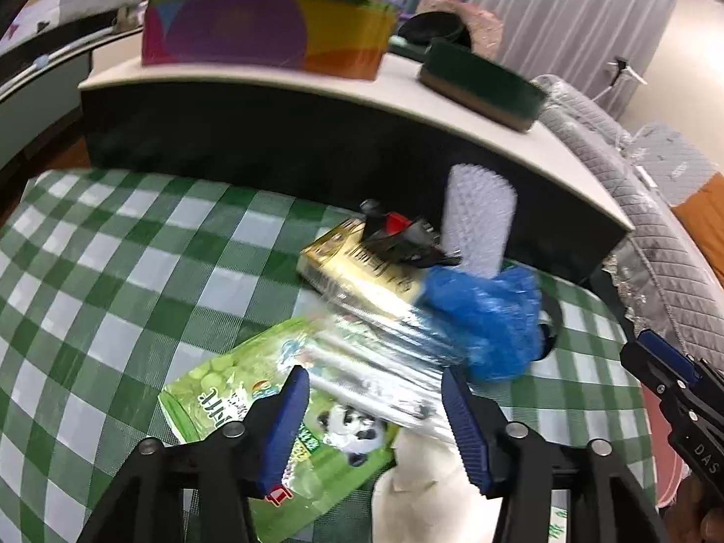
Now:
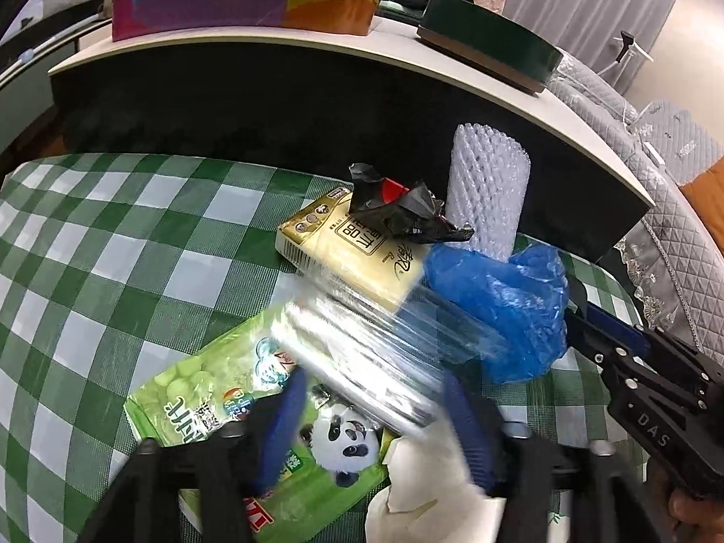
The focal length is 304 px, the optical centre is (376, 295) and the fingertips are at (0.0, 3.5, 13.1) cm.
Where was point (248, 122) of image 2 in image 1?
[270, 155]
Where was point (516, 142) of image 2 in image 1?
[504, 179]
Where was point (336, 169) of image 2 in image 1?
[346, 201]
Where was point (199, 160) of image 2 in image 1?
[225, 186]
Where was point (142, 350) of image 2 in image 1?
[177, 350]
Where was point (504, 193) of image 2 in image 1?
[491, 224]
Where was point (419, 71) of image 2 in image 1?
[419, 118]
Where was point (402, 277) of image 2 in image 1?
[403, 295]
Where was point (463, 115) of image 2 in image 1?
[458, 154]
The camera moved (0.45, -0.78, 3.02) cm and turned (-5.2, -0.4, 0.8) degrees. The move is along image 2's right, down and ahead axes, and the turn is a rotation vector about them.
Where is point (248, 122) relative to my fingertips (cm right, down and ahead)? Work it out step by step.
Match in image 1: (270, 155)
Lens distortion: too large to triangulate
Depth by eye ≈ 16.9 cm
Right of the camera ≈ -8.7 cm
Down from the camera ≈ -11.7 cm
From the fingertips = (right, down, depth) − fingertips = (-8.7, -11.7, 16.9) − (0.0, 3.5, 13.1) = (-8.7, -15.2, 3.8) cm
Between the fingers? no
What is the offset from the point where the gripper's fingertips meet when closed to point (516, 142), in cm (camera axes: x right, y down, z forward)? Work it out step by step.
Match in image 1: (504, 179)
Lens distortion: too large to triangulate
Depth by eye ≈ 16.0 cm
Right of the camera ≈ 8.8 cm
Down from the camera ≈ -9.6 cm
From the fingertips = (right, down, depth) − fingertips = (8.8, -9.6, 16.0) − (0.0, 3.5, 13.1) = (8.8, -13.1, 2.9) cm
Between the fingers? no
